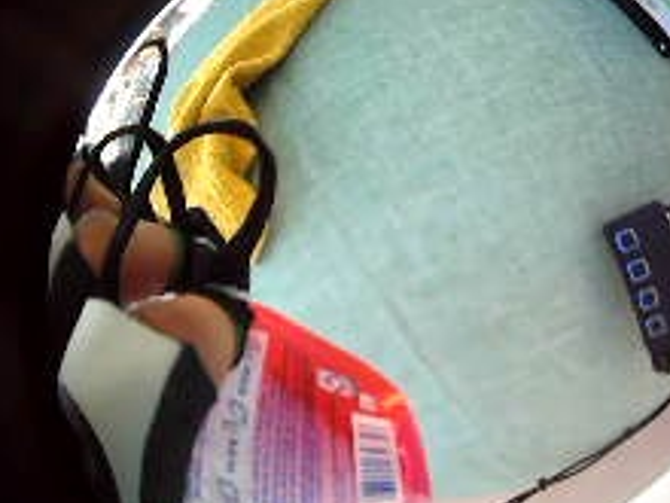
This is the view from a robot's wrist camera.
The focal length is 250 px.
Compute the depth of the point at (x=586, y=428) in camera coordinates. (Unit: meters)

The point at (x=586, y=428) sits about 0.096 metres away.

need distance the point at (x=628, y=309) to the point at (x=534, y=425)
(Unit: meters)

roughly 0.126 metres

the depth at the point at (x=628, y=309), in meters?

Its depth is about 0.076 metres.

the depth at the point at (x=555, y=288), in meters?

It's about 0.106 metres away.

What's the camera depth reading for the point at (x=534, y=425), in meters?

That's 0.121 metres.

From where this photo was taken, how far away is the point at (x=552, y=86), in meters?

About 0.085 metres from the camera.

